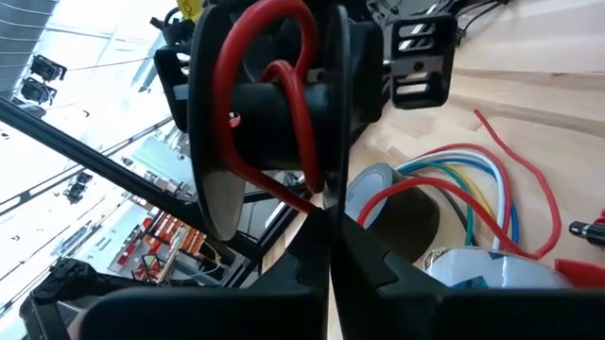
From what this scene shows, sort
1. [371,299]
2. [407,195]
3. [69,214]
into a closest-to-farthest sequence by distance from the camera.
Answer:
1. [371,299]
2. [407,195]
3. [69,214]

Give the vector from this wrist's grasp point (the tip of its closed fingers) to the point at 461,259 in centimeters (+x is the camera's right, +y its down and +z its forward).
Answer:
(8.2, 3.4, 6.5)

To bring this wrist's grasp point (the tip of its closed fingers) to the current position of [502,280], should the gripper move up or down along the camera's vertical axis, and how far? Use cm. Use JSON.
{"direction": "down", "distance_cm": 4.1}

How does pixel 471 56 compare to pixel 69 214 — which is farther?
pixel 69 214

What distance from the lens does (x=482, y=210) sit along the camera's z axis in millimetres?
287

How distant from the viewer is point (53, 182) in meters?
3.590

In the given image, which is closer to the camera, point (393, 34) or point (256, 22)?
point (256, 22)

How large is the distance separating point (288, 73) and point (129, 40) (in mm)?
4706

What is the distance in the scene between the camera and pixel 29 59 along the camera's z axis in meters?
2.434

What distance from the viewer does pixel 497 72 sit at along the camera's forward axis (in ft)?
1.318

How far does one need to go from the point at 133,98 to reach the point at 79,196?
1545mm

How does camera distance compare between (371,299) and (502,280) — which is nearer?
(371,299)

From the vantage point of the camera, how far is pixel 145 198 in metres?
0.700

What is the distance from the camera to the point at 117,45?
12.538ft

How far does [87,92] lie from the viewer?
3.811 meters

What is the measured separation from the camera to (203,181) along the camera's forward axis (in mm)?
97

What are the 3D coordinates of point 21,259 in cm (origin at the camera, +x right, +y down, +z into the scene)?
(-335.8, 110.8, 364.2)

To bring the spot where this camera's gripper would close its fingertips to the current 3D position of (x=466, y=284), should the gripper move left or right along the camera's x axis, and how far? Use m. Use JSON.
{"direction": "right", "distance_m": 0.080}

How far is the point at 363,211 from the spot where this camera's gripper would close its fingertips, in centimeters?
23.7

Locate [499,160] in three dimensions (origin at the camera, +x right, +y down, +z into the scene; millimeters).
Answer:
(206, -7, 315)

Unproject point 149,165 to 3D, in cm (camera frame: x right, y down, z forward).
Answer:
(-230.6, -2.2, 464.7)

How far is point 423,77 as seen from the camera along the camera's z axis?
198 mm

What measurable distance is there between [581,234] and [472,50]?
1.282 feet

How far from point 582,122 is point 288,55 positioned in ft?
0.862

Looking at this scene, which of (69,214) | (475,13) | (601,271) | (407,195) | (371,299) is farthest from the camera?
(69,214)

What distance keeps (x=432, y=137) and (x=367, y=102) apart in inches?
11.97

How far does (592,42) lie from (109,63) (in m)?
4.671
